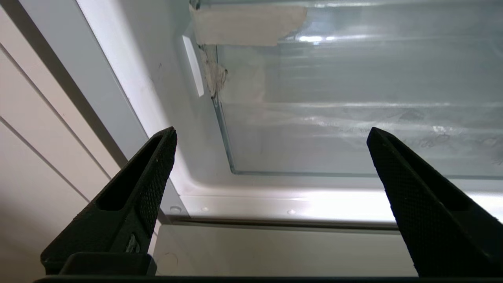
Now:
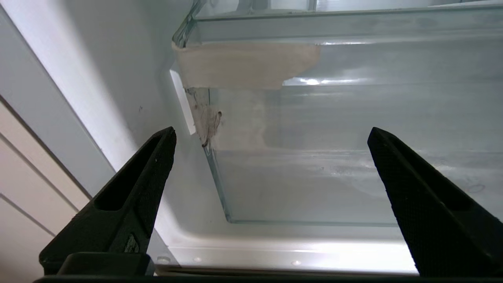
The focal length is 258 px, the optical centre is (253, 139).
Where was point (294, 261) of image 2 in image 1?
[290, 210]
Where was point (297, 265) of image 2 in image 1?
[292, 215]
